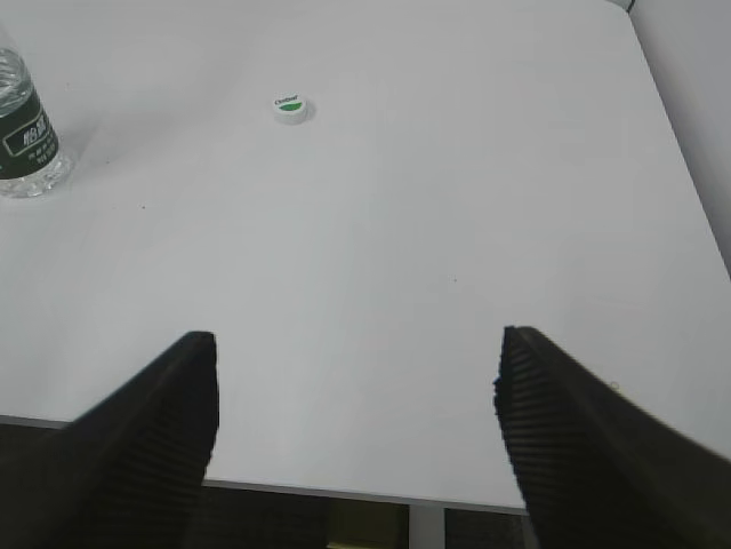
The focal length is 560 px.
Edge to edge, the white cap spans 29 mm.
